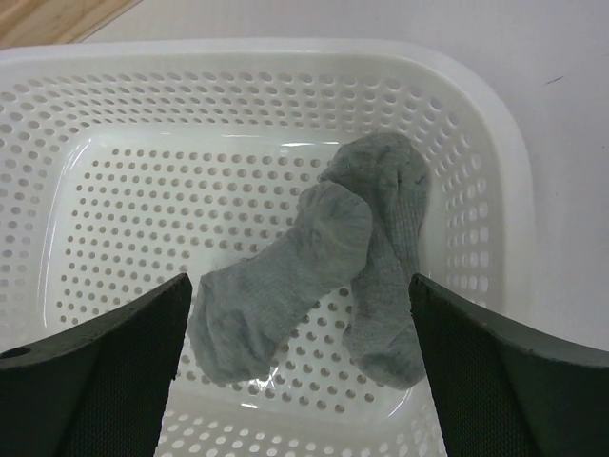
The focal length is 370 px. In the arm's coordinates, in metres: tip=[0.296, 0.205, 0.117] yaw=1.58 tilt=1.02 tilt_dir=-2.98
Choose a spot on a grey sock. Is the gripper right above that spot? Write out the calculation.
Grey sock: at (250, 304)
Spot straight below the gripper: (330, 281)
Gap right in the image ≈ -0.051 m
Gap up in the image ≈ -0.014 m
Image right, in the arm's axes = (cos(yaw), sin(yaw)) = (cos(1.58), sin(1.58)) = (-0.009, 1.000)
Image up, in the arm's axes = (-sin(yaw), cos(yaw)) = (-1.000, -0.009)
Move = gap right × image right + gap up × image up = -0.051 × (-0.009, 1.000) + (-0.014) × (-1.000, -0.009) = (0.014, -0.051) m
Goal = tip + move = (0.296, 0.205) + (0.014, -0.051) = (0.310, 0.154) m
Length of the move = √(0.014² + (-0.051)²) = 0.053 m
Lined up (within 0.02 m)? 0.053 ≥ 0.02, so no
